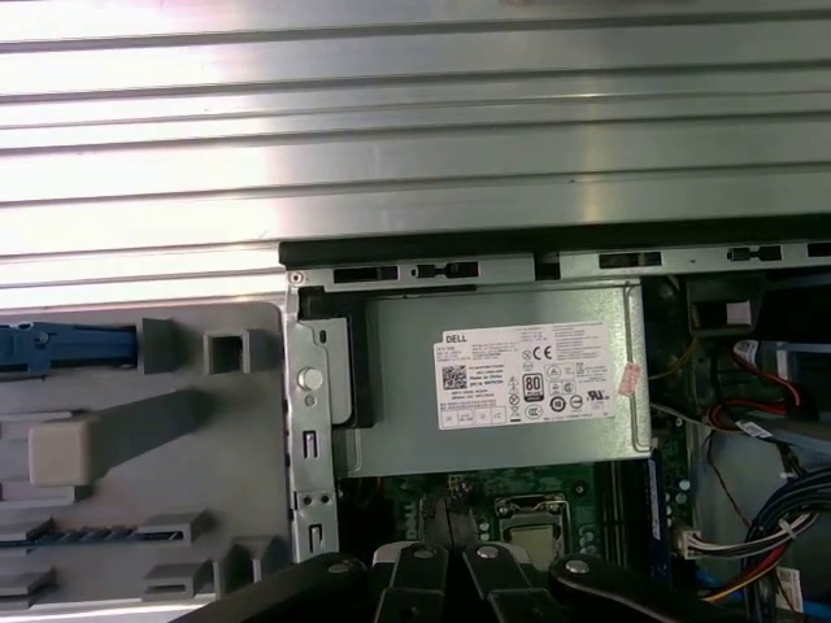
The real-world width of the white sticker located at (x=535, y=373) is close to 4 cm.
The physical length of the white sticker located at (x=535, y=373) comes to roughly 8 cm.
